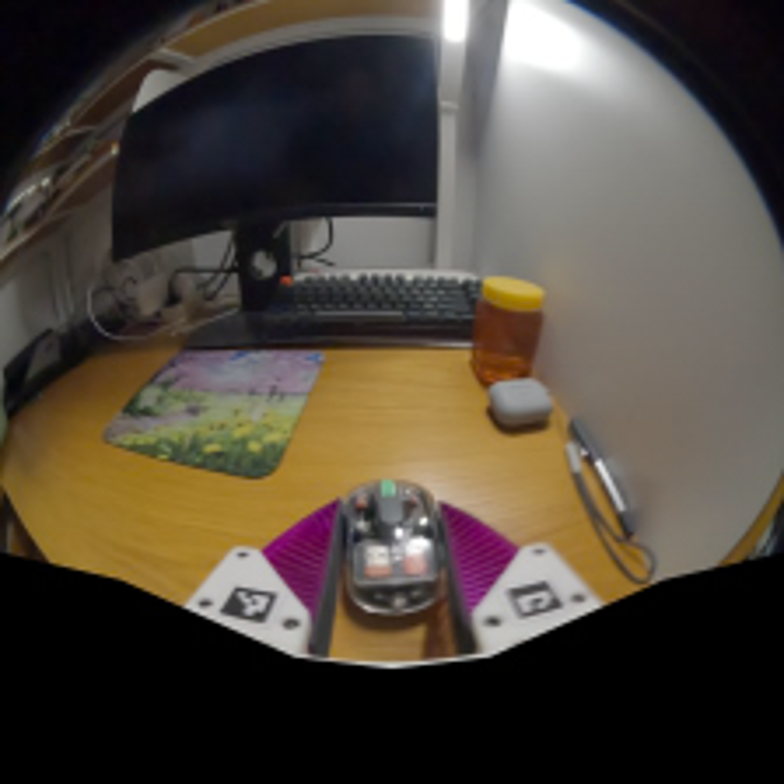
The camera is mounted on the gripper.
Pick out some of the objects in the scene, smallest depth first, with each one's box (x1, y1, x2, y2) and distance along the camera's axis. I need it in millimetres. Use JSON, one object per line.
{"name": "gray pen", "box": [570, 420, 634, 539], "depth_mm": 262}
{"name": "orange jar yellow lid", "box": [483, 276, 546, 312], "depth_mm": 293}
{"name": "floral mouse pad", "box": [105, 350, 322, 480], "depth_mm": 295}
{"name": "black keyboard", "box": [189, 273, 483, 350], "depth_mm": 408}

